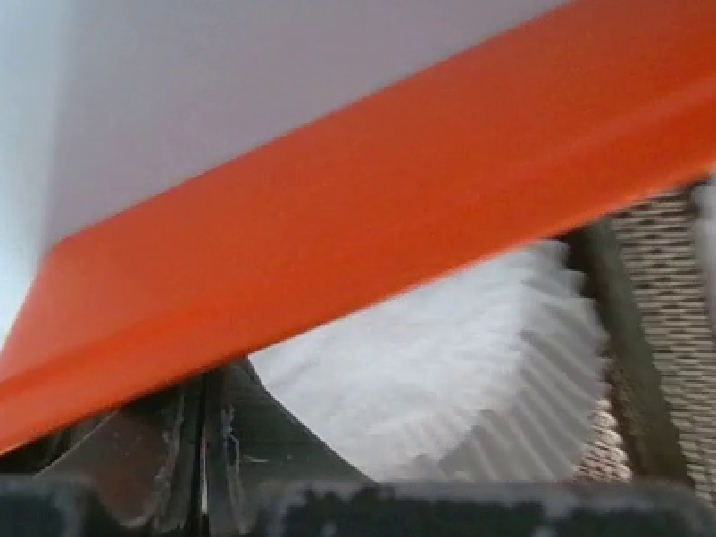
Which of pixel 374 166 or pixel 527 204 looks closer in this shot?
pixel 527 204

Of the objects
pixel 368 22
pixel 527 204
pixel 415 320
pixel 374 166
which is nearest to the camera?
pixel 527 204

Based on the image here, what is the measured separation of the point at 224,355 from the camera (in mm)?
99

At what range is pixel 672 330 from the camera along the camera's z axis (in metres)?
0.162

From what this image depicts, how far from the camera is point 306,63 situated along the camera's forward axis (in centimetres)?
14.1

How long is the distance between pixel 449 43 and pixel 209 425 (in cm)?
8.4

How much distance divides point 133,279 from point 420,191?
4.7 cm

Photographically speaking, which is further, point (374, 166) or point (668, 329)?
point (668, 329)

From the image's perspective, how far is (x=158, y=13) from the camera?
0.132 m

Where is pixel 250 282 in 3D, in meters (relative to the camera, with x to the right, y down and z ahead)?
(-0.015, 0.002, 0.102)

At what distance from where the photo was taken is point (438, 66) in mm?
142

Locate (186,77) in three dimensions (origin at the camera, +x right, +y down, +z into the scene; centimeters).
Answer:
(-3.2, -3.5, 13.8)

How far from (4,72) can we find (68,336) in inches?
2.24

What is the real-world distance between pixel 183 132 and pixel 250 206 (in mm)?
29

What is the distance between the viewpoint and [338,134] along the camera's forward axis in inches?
5.32

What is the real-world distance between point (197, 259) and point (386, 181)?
30 millimetres

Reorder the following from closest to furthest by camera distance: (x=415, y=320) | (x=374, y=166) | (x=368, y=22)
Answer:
(x=374, y=166) → (x=368, y=22) → (x=415, y=320)

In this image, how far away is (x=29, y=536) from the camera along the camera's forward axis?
31mm

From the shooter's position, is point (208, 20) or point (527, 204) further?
point (208, 20)

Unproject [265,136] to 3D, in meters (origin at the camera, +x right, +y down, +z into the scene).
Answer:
(-0.018, -0.025, 0.146)

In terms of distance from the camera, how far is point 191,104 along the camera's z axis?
14.1 centimetres

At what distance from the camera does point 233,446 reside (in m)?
0.088
